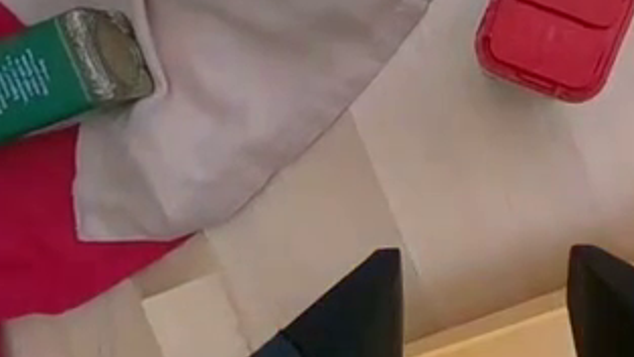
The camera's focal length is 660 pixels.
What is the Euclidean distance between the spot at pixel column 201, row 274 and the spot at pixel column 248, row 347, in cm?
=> 4.5 cm.
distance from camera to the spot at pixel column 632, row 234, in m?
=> 0.305 m.
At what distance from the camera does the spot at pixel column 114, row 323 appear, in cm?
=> 37.4 cm.
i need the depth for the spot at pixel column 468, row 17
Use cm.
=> 31.1 cm.
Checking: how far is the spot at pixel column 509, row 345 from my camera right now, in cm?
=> 32.2 cm.
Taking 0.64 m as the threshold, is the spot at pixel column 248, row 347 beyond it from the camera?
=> No.
